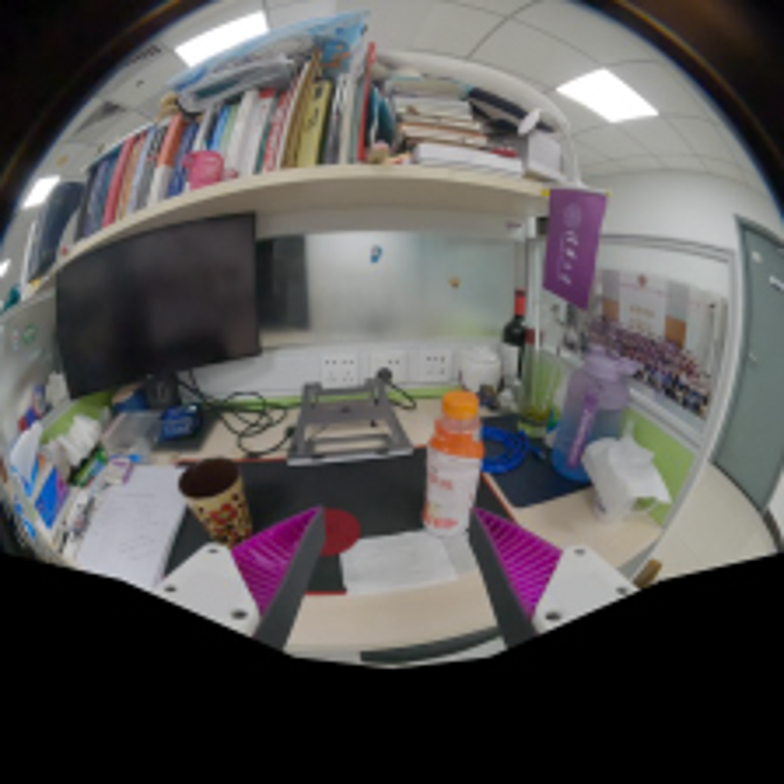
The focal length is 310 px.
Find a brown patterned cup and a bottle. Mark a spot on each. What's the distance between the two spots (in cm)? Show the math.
Brown patterned cup: at (197, 484), depth ≈ 33.3 cm
Bottle: at (456, 449), depth ≈ 30.4 cm
Offset in the image plane ≈ 33.3 cm
Depth offset = 33.3 − 30.4 = 2.9 cm
Total distance = √(offset in the image plane² + depth offset²) = √(33.3² + 2.9²) = 33.4 cm
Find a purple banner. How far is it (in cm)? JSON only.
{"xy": [575, 215], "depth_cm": 36.0}
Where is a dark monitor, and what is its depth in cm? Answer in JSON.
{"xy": [176, 299], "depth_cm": 49.1}
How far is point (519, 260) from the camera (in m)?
0.684
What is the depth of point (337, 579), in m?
0.308
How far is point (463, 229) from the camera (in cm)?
63.7
